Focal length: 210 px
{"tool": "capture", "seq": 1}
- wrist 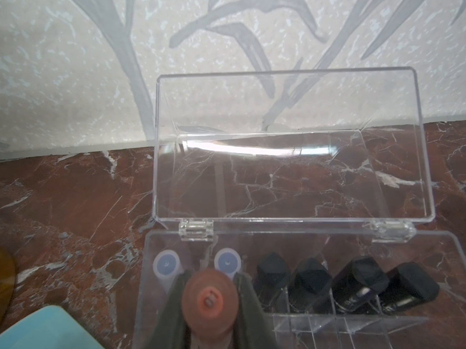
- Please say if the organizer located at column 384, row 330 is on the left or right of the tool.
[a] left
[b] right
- b
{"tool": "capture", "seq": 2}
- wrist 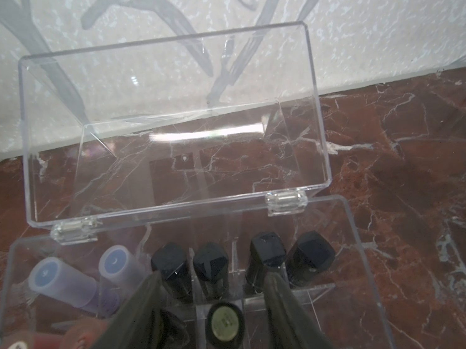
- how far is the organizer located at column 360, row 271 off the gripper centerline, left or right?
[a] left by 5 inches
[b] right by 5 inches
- b
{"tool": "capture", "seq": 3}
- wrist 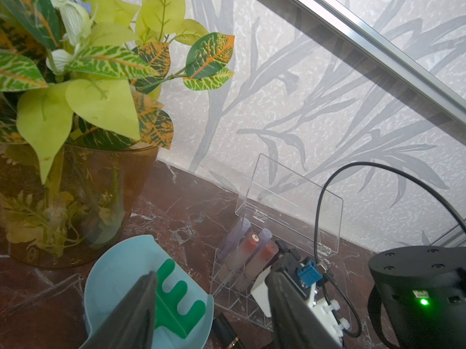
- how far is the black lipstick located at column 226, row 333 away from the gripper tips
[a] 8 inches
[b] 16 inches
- a
